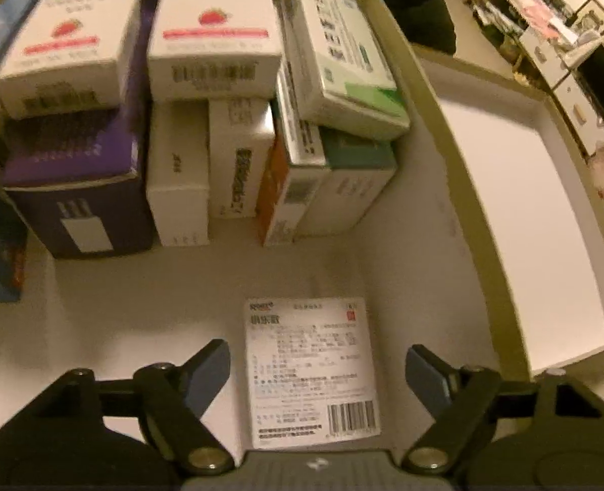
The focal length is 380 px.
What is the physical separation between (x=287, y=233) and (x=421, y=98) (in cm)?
10.4

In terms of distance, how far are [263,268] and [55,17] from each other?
178mm

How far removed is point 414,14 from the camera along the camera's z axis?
0.543 meters

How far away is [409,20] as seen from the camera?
1.797ft

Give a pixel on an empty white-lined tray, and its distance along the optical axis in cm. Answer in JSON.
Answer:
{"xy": [543, 210], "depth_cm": 32.7}

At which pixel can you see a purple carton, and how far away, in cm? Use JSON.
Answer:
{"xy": [79, 185], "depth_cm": 13.1}

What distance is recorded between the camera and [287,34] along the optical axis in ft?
0.611

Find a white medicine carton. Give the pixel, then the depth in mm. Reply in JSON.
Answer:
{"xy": [313, 375], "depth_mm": 192}

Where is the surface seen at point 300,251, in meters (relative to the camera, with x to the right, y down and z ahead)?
(-0.001, 0.004, 0.227)

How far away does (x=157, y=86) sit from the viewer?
14.4cm

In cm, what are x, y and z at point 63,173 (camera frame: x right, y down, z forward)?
(-9.5, -3.0, 12.7)

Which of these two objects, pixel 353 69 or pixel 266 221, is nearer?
pixel 353 69

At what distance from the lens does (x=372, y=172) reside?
176 millimetres

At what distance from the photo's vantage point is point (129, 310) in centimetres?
18.5

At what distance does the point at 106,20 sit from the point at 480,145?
0.328 metres

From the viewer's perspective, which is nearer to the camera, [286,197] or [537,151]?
[286,197]

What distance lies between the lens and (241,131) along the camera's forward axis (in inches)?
6.30

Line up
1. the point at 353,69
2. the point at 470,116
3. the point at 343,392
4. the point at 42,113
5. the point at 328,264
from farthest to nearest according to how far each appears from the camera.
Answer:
the point at 470,116, the point at 328,264, the point at 343,392, the point at 353,69, the point at 42,113

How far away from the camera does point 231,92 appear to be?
0.158 m

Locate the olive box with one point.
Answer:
(452, 159)

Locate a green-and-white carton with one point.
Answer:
(346, 53)

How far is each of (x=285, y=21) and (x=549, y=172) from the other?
13.54 inches
